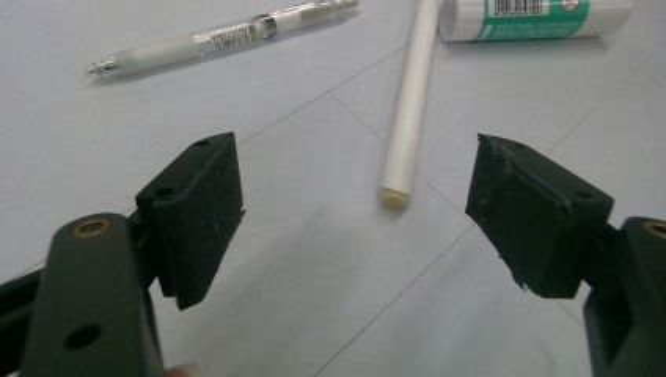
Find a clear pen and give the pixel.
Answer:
(219,36)

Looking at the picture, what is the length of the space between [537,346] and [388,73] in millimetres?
137

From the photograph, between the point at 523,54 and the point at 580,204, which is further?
the point at 523,54

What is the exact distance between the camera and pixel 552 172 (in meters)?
0.081

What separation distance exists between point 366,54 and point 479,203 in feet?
0.387

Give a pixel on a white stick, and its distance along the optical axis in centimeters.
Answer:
[409, 118], 15.9 centimeters

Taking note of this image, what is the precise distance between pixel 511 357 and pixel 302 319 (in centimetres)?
7.2

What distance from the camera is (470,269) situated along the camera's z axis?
12.9 centimetres

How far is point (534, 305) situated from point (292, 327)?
0.287 ft

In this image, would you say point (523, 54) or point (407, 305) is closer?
point (407, 305)

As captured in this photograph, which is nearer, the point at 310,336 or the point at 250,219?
the point at 310,336

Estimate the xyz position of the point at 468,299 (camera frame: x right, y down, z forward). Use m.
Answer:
(0.049, 0.040, 0.124)

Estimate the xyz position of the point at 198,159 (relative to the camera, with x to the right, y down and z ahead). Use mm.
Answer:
(-35, -8, 87)

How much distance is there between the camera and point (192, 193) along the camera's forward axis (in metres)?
0.076

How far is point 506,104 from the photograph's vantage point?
17.0cm

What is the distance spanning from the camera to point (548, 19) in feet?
0.582

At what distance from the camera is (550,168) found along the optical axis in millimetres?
82

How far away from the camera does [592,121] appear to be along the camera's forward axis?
0.167m

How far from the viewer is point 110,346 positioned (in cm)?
4.7
